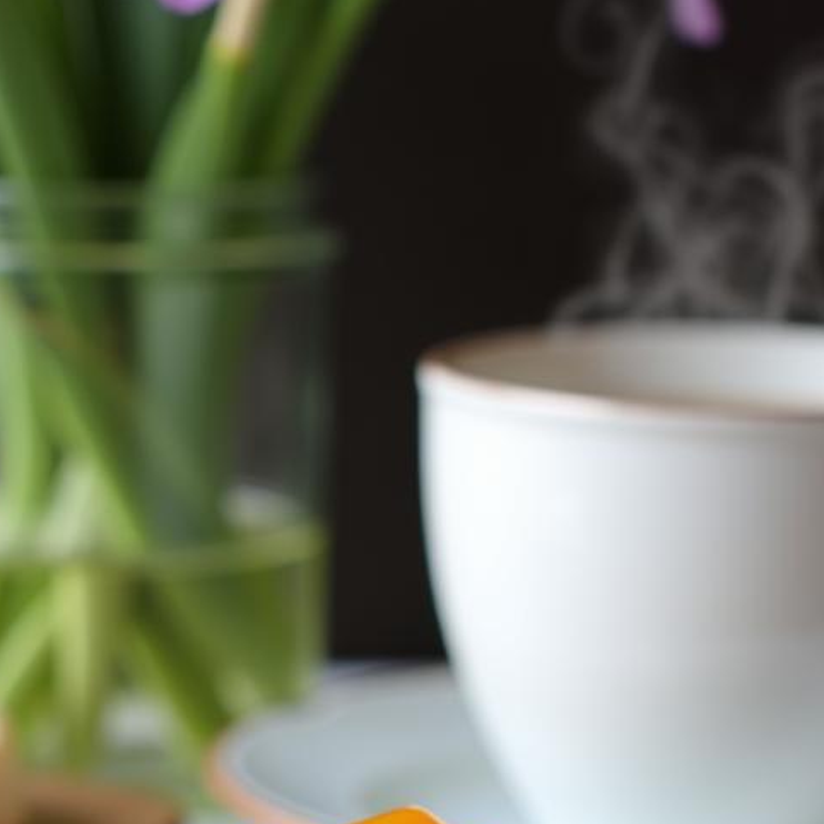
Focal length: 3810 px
Prompt: Estimate the distance that separates the white teacup near column 742, row 575 and the glass vase near column 93, row 453. In centimetres, please.
Response: 11.7 cm

Prompt: what is distance of the white teacup near column 742, row 575 to the camera
In centimetres, please.
Response: 51.9 cm

